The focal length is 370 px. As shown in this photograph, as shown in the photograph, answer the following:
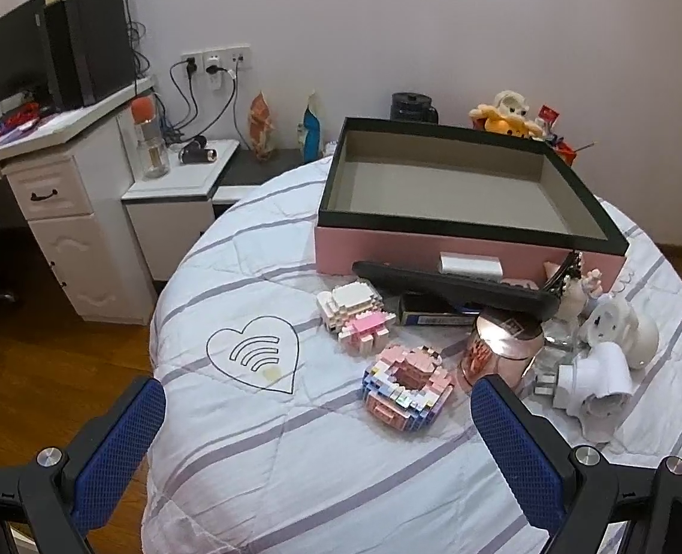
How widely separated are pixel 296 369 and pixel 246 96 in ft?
3.881

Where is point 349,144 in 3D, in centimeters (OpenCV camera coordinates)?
(1.3, -17.4, 46.3)

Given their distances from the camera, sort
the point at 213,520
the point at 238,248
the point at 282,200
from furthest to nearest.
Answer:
1. the point at 282,200
2. the point at 238,248
3. the point at 213,520

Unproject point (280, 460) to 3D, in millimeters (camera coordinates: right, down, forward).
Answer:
(-33, 104, 189)

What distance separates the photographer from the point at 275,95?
3.782ft

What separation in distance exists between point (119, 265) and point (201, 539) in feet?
3.411

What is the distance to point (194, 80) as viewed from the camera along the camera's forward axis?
1.090 m

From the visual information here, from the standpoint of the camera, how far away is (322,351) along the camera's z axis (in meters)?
0.249

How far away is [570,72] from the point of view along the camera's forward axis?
1.022m

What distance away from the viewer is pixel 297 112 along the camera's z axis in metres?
1.192

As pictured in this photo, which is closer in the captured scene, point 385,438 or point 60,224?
point 385,438

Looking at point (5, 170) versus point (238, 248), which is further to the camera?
point (5, 170)

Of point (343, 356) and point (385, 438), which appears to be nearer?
point (385, 438)

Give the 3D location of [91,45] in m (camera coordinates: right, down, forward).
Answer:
(-0.714, -0.681, 0.733)

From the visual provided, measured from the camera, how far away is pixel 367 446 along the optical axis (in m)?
0.197

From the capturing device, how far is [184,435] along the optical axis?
0.200m

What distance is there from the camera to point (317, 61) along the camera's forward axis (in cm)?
107.5

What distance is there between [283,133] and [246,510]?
126.2 cm

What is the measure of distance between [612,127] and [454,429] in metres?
1.587

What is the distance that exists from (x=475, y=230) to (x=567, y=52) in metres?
1.279

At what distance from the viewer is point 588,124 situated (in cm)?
114.6

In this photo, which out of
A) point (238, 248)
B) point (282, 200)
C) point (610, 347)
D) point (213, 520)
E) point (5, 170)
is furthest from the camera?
point (5, 170)

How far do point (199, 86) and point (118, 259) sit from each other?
65.9 centimetres
